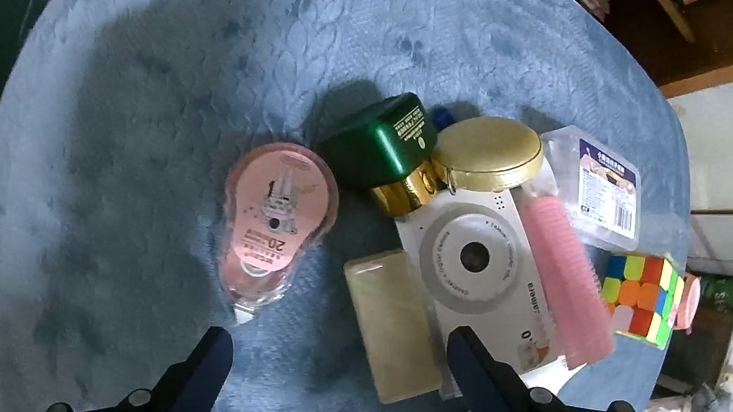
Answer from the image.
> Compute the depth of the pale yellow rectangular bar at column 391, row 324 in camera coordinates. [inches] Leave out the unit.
4.6
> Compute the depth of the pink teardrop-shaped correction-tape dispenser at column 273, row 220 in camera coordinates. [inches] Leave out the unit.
4.9
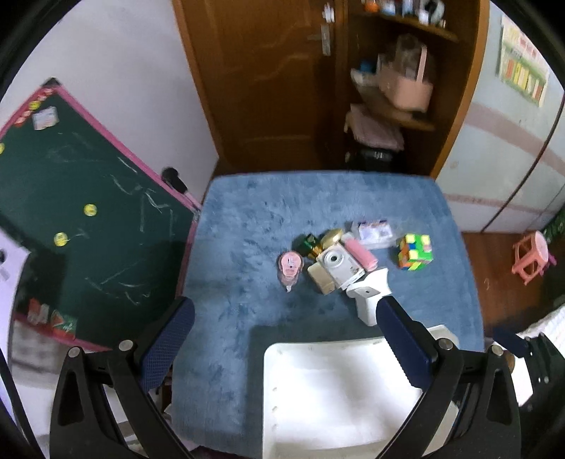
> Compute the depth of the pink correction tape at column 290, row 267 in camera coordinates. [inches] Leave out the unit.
15.9
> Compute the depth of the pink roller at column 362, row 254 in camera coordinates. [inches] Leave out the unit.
14.3
